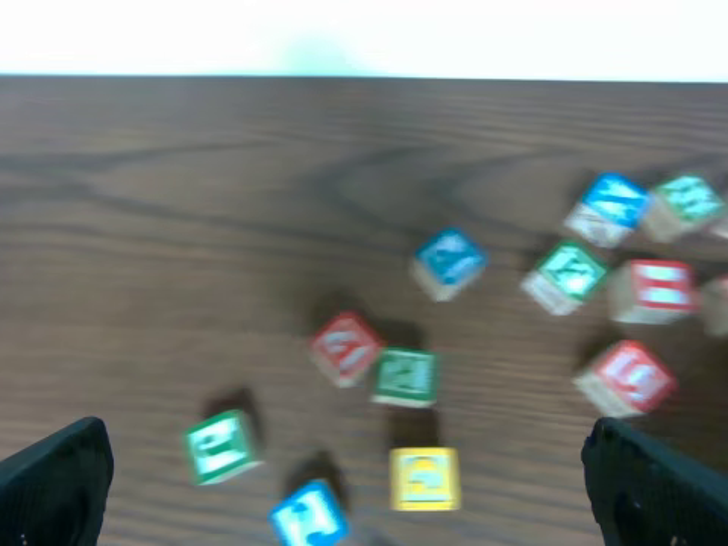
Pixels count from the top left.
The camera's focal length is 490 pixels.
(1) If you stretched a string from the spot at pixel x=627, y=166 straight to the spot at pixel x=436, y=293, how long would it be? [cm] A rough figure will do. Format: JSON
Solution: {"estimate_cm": 17}
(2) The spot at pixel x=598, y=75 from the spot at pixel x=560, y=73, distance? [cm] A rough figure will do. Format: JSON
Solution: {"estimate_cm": 3}
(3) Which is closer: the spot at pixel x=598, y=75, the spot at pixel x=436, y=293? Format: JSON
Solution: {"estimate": "spot at pixel x=436, y=293"}
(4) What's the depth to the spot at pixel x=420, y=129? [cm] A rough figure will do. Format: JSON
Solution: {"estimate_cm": 37}
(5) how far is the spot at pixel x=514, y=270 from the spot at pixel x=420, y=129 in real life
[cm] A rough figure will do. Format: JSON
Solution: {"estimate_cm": 13}
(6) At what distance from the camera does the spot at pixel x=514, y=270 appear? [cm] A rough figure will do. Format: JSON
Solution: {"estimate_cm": 33}
